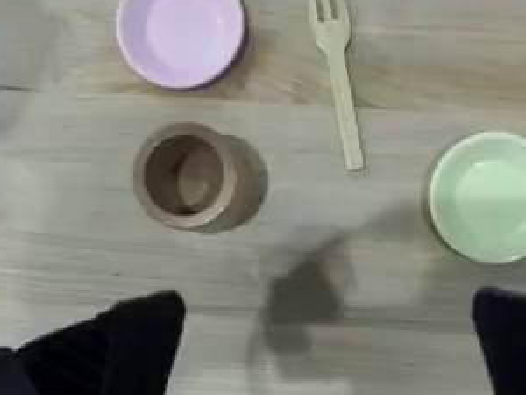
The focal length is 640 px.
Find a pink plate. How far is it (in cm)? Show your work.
Position in the image: (181, 13)
Endpoints: (116, 25), (244, 25)
Apparent size = 244 - 116 = 128 px
Real size: about 7.8 cm
Depth = focal length * real size / apparent size = 640 * 7.8 / 128 = 39.0 cm
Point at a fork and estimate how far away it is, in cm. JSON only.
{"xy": [328, 14], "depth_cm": 39.8}
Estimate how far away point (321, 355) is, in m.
0.40
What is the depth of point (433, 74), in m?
0.40
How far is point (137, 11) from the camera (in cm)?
39.6
